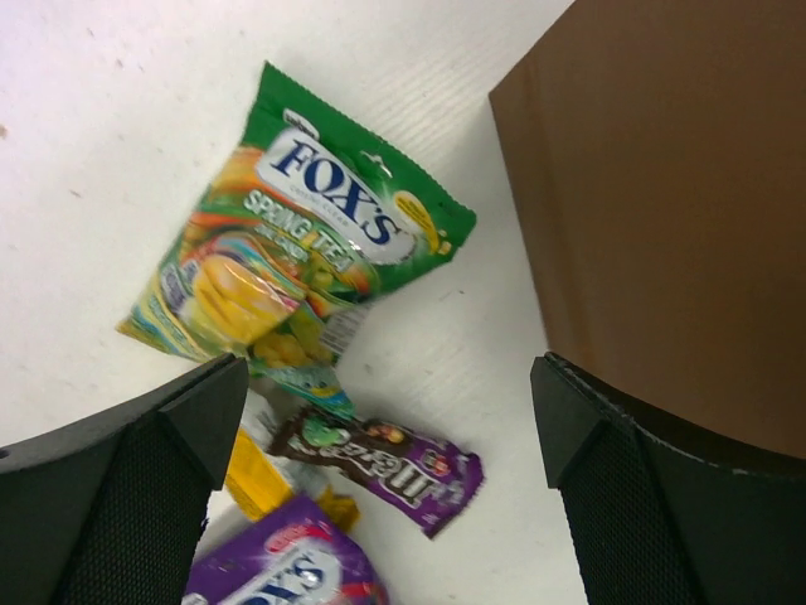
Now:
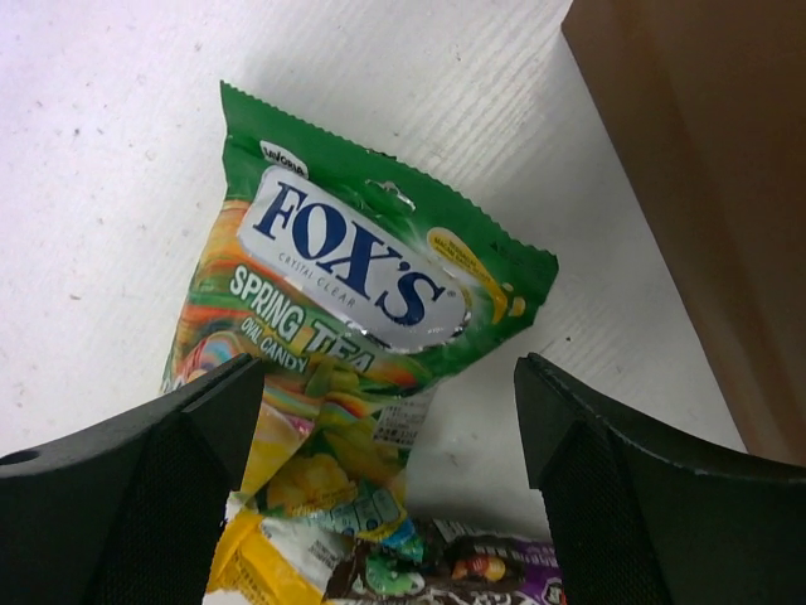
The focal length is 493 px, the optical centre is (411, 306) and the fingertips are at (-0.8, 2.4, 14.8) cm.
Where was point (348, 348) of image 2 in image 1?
[339, 251]
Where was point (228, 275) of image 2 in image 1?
[242, 195]
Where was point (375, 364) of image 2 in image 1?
[352, 268]
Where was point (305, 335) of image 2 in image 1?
[312, 237]
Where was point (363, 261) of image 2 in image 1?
[354, 200]
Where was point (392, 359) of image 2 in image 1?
[363, 266]
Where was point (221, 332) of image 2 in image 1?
[233, 232]
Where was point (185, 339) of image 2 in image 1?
[195, 237]
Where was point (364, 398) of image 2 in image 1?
[328, 299]
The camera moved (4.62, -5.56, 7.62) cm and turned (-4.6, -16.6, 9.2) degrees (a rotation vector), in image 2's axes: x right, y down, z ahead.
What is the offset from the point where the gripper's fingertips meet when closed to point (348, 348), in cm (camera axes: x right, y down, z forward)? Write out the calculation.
Same point in image 1: (339, 251)
Lens distortion: small
Without the rotation = (339, 251) rotated by (4.6, 16.6, -9.2) degrees = (471, 211)
Disparity in y = 211 - 348 = -137 px
Pixels from centre = 211 - 306 = -95 px
Depth = (focal length × move down - pixels from centre × move ahead) / disparity = (493 × (-5.56) - (-95) × 7.62) / (-137) = (-2741.08 - (-723.9)) / (-137) = -2017.18 / (-137) = 14.7 cm
Right of the camera = (x - centre x) × depth / focal length = (348 - 411) × 14.7 / 493 = -1.9 cm
Down from the camera = (y - centre y) × depth / focal length = (348 - 306) × 14.7 / 493 = 1.3 cm
Offset = (right, down, depth) - fingertips = (-1.9, 1.3, 14.7) - (-0.8, 2.4, 14.8) = (-1.1, -1.1, -0.1) cm
Between the fingers? maybe
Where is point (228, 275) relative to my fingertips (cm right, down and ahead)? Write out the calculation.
Same point in image 1: (242, 195)
Lens distortion: small
Without the rotation = (242, 195) rotated by (4.6, 16.6, -9.2) degrees = (371, 177)
Disparity in x = 371 - 228 = 143 px
Pixels from centre = 371 - 411 = -40 px
Depth = (focal length × move right - pixels from centre × move ahead) / disparity = (493 × 4.62 - (-40) × 7.62) / 143 = (2277.66 - (-304.8)) / 143 = 2582.46 / 143 = 18.1 cm
Right of the camera = (x - centre x) × depth / focal length = (228 - 411) × 18.1 / 493 = -6.7 cm
Down from the camera = (y - centre y) × depth / focal length = (275 - 306) × 18.1 / 493 = -1.1 cm
Offset = (right, down, depth) - fingertips = (-6.7, -1.1, 18.1) - (-0.8, 2.4, 14.8) = (-5.9, -3.5, 3.3) cm
Between the fingers? no
